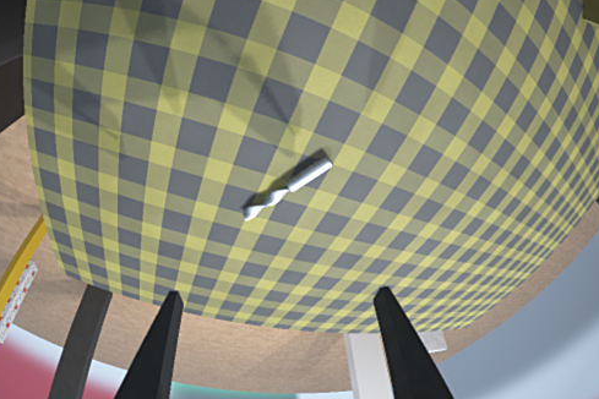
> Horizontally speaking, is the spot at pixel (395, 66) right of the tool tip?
yes
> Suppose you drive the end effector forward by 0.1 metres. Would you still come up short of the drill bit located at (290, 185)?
no
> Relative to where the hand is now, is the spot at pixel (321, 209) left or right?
right
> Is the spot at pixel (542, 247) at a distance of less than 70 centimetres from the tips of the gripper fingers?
yes
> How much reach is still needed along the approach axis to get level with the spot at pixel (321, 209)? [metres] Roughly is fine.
0.08 metres
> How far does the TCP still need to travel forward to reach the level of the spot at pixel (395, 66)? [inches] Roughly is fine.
3 inches
